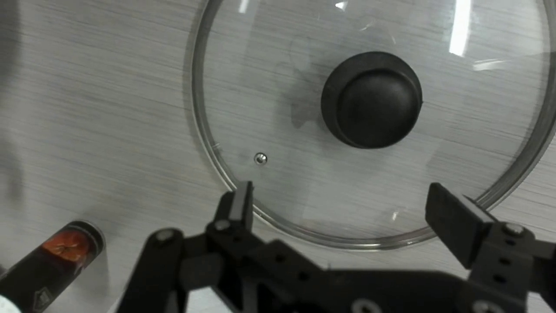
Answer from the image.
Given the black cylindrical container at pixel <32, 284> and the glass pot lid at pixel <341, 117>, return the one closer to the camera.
glass pot lid
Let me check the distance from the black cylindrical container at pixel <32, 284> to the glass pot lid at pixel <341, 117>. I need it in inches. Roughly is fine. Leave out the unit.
10
